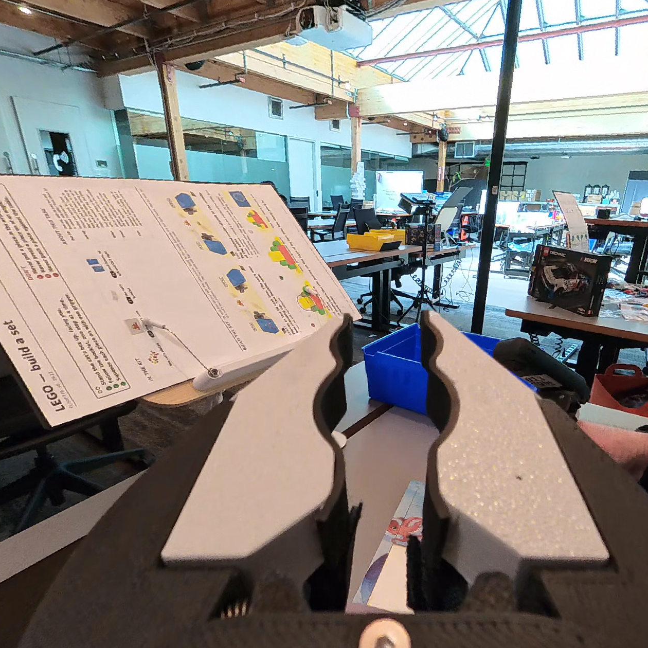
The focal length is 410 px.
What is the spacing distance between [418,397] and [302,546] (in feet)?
2.186

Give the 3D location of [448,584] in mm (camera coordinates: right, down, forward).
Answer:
(115, 237, 344)

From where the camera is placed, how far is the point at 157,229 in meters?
0.571

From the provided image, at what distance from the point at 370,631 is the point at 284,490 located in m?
0.029

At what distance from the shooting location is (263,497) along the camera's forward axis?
0.072 m

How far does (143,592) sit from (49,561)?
0.513 m

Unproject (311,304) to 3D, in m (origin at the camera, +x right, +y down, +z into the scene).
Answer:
(-0.011, -0.027, 0.643)

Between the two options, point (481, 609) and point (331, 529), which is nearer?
point (481, 609)

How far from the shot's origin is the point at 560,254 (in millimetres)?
1820

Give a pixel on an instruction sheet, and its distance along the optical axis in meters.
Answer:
(124, 283), 0.502 meters

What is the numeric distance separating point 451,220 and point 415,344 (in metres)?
3.113

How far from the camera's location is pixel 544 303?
1901mm

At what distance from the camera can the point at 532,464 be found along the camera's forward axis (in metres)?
0.070

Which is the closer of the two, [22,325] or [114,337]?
[22,325]

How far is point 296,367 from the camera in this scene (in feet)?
0.351

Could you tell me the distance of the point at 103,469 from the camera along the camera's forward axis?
6.060ft

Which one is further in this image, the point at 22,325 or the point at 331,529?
the point at 22,325

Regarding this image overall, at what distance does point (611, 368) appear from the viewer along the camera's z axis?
6.680 ft
